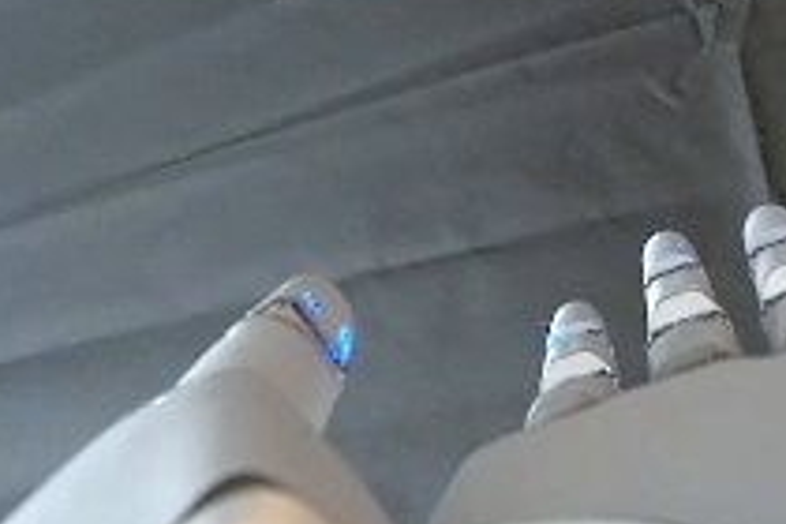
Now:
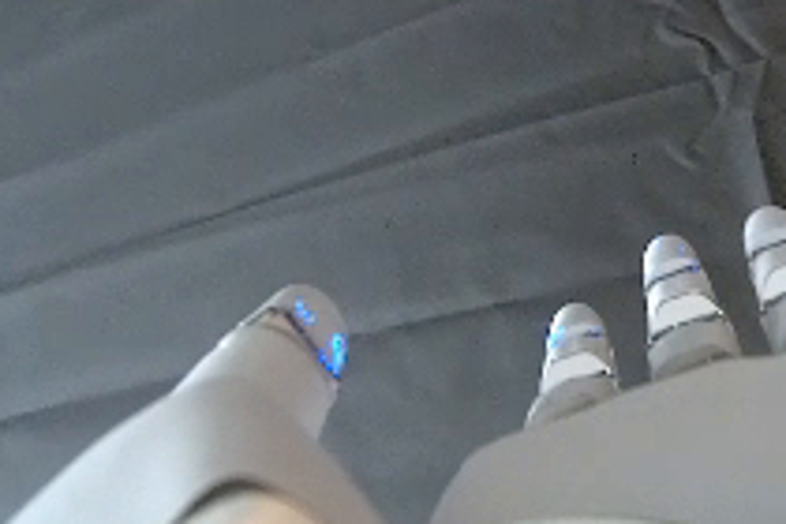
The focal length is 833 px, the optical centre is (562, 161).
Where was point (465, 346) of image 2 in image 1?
[441, 293]
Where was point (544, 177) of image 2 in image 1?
[521, 117]
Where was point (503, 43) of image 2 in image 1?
out of view
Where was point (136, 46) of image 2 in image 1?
out of view
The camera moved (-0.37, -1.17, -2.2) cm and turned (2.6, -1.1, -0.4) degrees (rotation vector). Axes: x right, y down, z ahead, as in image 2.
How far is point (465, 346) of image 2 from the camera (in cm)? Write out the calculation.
In image 1: (441, 293)
Lens distortion: small, but non-square pixels can throw off triangulation
Depth by eye ≈ 53.7 cm
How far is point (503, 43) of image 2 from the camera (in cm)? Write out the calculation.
In image 1: out of view, so can't triangulate
Depth by eye ≈ 57.6 cm
